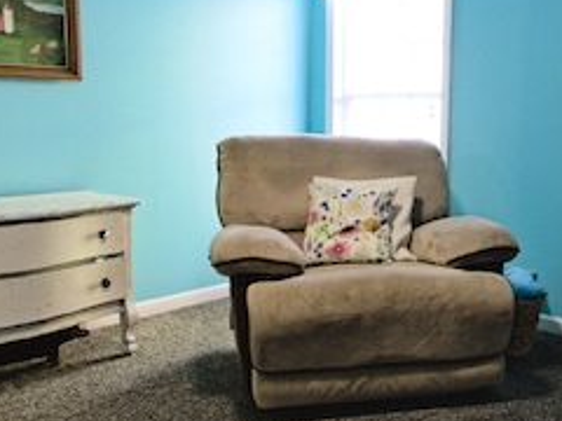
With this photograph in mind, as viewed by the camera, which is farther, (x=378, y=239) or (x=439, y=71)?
(x=439, y=71)

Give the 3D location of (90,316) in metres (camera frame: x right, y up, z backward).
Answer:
(-0.74, -0.42, -2.81)

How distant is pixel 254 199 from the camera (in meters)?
2.84

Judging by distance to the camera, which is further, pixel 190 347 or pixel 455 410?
pixel 190 347

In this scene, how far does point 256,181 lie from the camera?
112 inches

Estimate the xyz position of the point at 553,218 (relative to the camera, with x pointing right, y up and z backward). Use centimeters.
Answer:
(129, -4, -300)

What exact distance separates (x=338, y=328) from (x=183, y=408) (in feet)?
2.17

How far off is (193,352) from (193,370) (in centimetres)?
22

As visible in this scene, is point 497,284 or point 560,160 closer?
point 497,284

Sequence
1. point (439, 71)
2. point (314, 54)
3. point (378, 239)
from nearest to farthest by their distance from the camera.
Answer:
point (378, 239)
point (439, 71)
point (314, 54)

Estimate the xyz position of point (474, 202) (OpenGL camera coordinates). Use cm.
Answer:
(100, 5, -332)

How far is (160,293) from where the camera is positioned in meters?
3.58

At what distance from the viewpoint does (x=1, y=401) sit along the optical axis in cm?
257

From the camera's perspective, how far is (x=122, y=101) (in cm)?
334

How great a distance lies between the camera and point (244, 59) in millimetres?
3782

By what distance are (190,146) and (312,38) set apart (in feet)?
3.57

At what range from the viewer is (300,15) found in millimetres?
4020

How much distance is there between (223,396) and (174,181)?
55.3 inches

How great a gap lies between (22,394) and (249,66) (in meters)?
2.06

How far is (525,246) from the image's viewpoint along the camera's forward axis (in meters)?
3.11

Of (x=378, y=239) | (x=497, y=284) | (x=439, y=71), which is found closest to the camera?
(x=497, y=284)

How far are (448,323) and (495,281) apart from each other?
0.23 meters

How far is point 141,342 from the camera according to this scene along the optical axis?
124 inches
